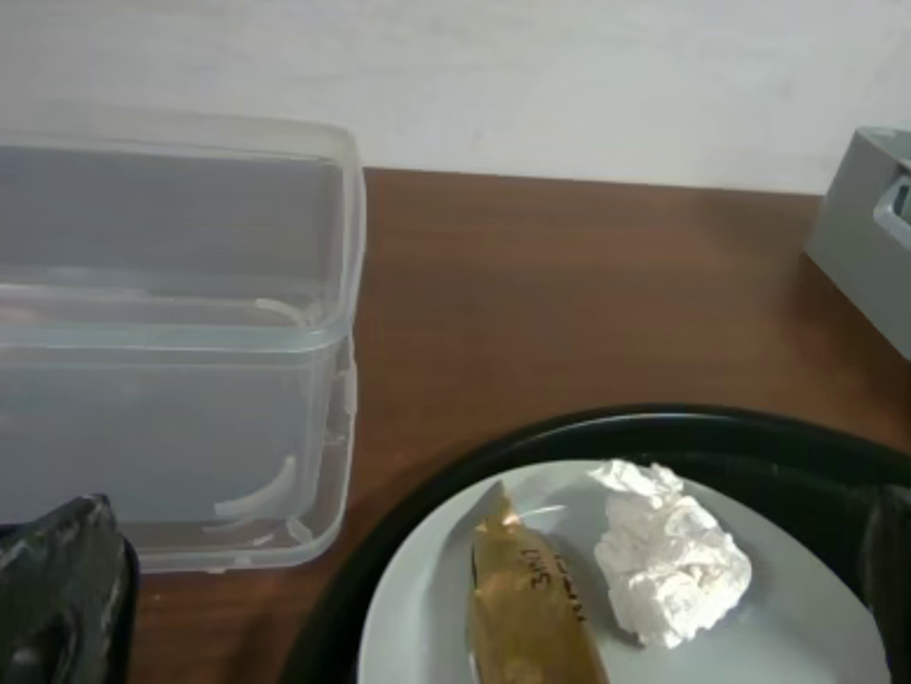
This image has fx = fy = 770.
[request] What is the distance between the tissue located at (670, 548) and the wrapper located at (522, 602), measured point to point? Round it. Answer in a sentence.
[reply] Going straight from the tissue to the wrapper covers 0.06 meters.
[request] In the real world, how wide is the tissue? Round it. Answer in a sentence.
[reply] Measured across, the tissue comes to 0.06 meters.
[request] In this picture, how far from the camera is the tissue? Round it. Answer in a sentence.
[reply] The camera sees the tissue at a depth of 0.27 meters.
